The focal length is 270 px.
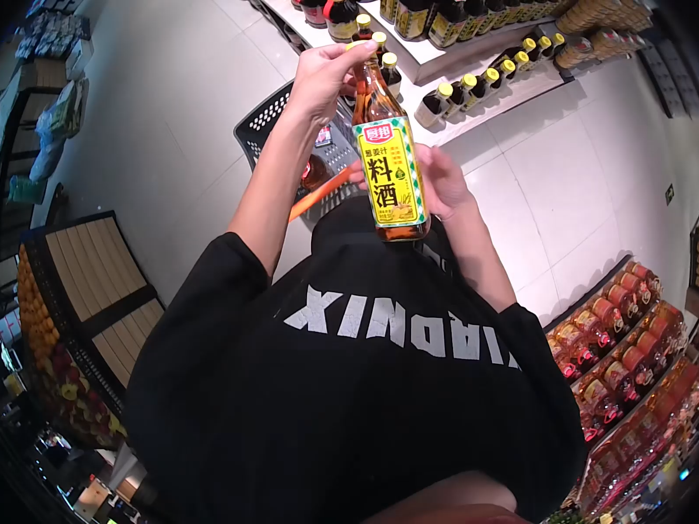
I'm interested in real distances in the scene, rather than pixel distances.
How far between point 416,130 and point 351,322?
67.7 cm

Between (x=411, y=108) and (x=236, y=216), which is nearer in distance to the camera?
(x=236, y=216)

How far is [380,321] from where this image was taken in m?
0.217

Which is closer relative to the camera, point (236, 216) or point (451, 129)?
point (236, 216)

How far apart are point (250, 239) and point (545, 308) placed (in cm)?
182.3

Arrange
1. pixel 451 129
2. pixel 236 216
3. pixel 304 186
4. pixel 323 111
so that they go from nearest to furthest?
pixel 323 111
pixel 236 216
pixel 451 129
pixel 304 186

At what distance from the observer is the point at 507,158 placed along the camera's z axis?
124.0 centimetres

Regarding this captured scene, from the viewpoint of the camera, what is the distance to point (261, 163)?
0.290m

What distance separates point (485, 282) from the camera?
0.359m

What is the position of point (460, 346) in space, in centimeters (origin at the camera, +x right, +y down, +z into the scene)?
(10.3, 7.7, 22.3)

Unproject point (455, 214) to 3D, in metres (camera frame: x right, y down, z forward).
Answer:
(0.146, -0.066, 0.347)

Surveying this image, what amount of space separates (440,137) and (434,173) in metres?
0.481

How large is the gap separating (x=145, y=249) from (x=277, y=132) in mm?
1808

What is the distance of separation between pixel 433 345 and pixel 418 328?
0.076ft

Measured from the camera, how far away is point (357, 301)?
24.0 centimetres

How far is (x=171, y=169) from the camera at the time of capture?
1394 millimetres

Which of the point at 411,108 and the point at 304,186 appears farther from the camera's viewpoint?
the point at 304,186

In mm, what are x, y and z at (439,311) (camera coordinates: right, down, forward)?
(95, 52, 268)

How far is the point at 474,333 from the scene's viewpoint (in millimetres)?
246

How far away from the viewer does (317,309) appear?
0.728ft

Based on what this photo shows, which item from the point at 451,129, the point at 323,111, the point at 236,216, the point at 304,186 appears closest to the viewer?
the point at 323,111

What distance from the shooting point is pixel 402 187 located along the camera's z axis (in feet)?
0.908

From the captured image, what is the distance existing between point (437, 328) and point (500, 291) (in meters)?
0.180
